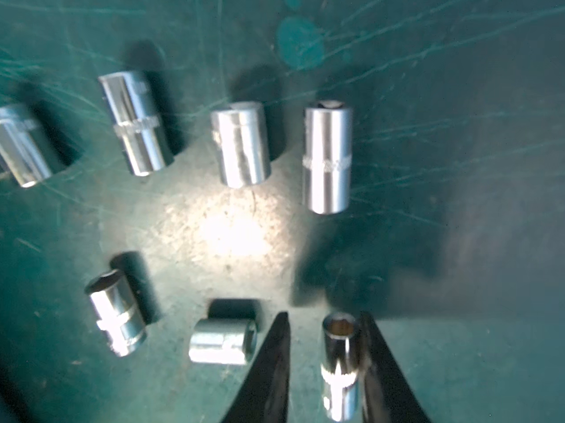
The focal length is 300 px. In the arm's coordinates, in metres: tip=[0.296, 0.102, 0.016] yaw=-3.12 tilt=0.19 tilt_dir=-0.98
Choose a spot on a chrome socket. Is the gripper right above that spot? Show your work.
Chrome socket: at (340, 369)
Going straight down, the gripper lands at: (316, 342)
Gap right in the image ~ 0.008 m
Gap up in the image ~ 0.000 m
Image right, in the arm's axes = (cos(yaw), sin(yaw)) = (cos(-3.12), sin(-3.12)) = (-1.000, -0.022)
Image up, in the arm's axes = (-sin(yaw), cos(yaw)) = (0.022, -1.000)
Move = gap right * image right + gap up * image up = 0.008 * (-1.000, -0.022) + 0.000 * (0.022, -1.000) = (-0.008, 0.000) m
Goal = tip + move = (0.296, 0.102) + (-0.008, 0.000) = (0.288, 0.102) m
Length of the move = sqrt((-0.008)**2 + 0.000**2) = 0.008 m
Lined up (within 0.02 m)? 0.008 < 0.02, so yes
